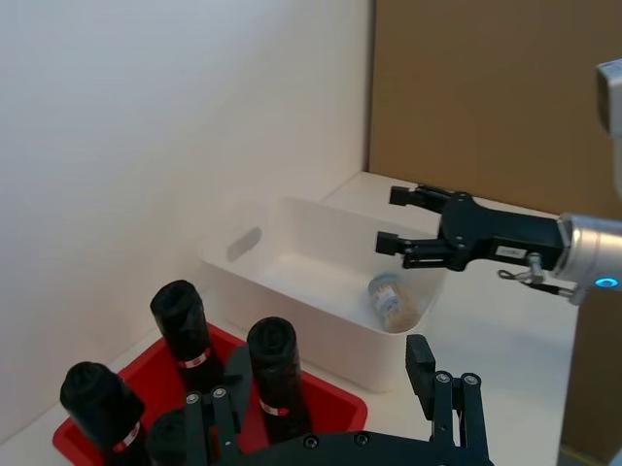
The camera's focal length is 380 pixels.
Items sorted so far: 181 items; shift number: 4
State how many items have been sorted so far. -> So far, 181 items have been sorted.
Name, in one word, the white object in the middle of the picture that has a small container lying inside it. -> Bin
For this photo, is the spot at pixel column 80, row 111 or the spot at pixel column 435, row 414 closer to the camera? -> spot at pixel column 435, row 414
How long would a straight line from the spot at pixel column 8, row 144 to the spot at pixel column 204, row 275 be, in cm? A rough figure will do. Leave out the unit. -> 32
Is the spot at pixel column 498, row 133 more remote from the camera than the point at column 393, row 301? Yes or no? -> yes
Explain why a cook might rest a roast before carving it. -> Resting a roast helps it hold on to its juices when it is carved.
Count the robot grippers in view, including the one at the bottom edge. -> There are two robot grippers in view.
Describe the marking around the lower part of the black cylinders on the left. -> Each has a thin, shiny reddish band around it.
